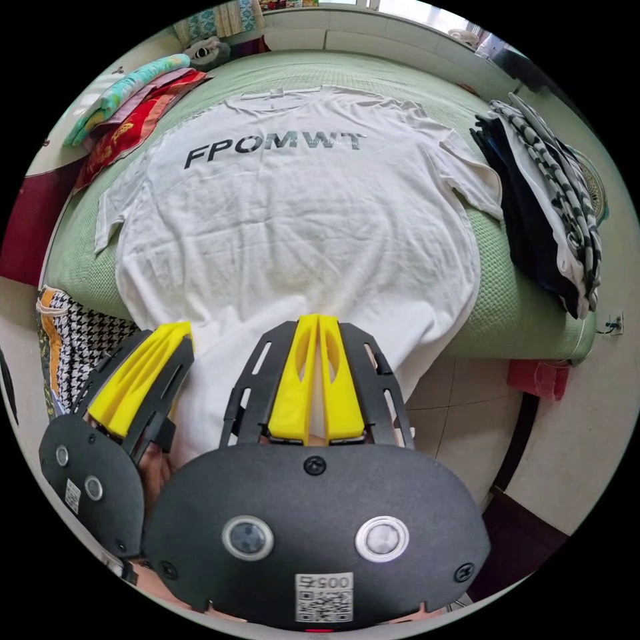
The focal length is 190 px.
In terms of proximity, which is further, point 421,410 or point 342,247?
point 421,410

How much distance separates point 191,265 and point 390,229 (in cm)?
24.2

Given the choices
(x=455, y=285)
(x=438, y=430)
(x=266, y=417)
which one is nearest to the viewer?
(x=266, y=417)

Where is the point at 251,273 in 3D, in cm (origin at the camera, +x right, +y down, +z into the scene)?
(-7.8, -5.8, 19.4)

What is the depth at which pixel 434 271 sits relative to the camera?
18.1 cm

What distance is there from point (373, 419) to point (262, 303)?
167 mm

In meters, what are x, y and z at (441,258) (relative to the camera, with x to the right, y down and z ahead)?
(0.138, -0.078, 0.181)

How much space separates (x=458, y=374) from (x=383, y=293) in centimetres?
72.3

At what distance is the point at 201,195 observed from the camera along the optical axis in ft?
0.625

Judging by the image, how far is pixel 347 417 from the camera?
0.064 metres

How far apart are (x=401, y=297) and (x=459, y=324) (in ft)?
0.290

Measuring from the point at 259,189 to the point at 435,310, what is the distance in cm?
25.4

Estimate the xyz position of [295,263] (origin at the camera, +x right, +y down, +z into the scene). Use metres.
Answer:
(-0.028, -0.066, 0.190)

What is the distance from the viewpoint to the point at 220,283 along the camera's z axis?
19.7 centimetres

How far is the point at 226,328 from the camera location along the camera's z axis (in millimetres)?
192

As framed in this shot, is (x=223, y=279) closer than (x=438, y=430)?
Yes

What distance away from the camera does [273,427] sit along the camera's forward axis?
6.0 centimetres

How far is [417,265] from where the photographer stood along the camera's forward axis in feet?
0.597

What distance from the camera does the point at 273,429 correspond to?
6.0cm

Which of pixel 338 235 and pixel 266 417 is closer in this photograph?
pixel 266 417

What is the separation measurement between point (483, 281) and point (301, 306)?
0.238 m

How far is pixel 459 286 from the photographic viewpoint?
177 mm

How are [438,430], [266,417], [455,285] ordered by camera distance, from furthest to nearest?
[438,430], [455,285], [266,417]
